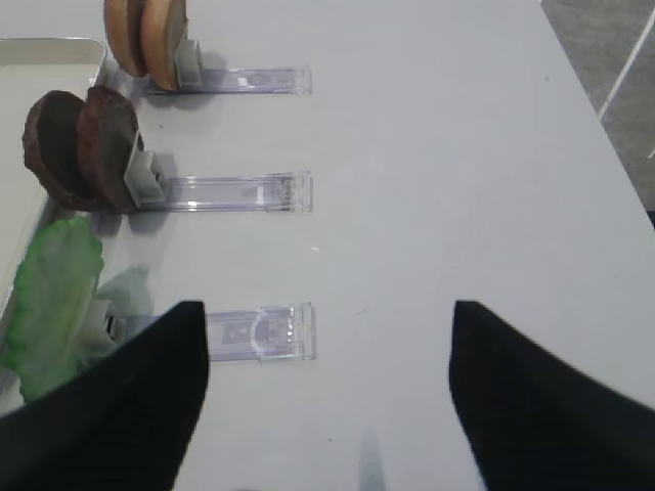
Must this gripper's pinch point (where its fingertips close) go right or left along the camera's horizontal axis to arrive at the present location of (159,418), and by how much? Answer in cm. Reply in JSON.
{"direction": "left", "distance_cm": 3.0}

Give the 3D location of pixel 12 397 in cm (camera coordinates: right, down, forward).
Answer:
(-18.5, 9.7, 29.3)

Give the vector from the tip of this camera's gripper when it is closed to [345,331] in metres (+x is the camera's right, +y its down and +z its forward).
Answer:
(0.010, 0.041, 0.203)

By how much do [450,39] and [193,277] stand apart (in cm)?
38.1

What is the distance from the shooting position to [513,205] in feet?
1.326

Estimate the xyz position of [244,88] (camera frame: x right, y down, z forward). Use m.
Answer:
(-0.082, -0.134, 0.475)

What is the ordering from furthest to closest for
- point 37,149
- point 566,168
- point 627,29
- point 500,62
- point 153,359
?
point 627,29
point 500,62
point 566,168
point 37,149
point 153,359

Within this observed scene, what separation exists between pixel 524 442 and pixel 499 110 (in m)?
0.436

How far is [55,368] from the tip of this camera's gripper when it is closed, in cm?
19.2

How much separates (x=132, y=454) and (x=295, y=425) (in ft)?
0.745

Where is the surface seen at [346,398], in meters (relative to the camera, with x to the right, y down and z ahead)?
(0.010, 0.101, 0.301)

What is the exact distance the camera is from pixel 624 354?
12.99 inches

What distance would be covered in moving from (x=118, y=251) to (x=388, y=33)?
1.190 ft

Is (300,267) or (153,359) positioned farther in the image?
(300,267)

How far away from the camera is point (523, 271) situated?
365 mm

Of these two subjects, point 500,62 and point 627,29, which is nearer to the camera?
point 500,62

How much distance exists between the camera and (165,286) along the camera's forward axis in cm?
33.9

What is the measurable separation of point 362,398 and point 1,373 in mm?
216

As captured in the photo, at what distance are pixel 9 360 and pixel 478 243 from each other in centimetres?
30.1

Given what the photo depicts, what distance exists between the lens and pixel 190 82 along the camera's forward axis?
18.01 inches

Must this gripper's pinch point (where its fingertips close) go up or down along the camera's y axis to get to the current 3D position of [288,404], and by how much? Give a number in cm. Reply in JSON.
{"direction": "down", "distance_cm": 7.8}

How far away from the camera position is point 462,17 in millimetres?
564

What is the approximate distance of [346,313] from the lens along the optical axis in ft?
1.094

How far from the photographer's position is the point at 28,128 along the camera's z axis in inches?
11.63

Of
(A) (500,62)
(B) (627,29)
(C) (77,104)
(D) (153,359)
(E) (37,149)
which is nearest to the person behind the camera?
(D) (153,359)

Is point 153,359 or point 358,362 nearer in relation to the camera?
point 153,359

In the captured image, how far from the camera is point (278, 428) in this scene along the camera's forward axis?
0.289 m
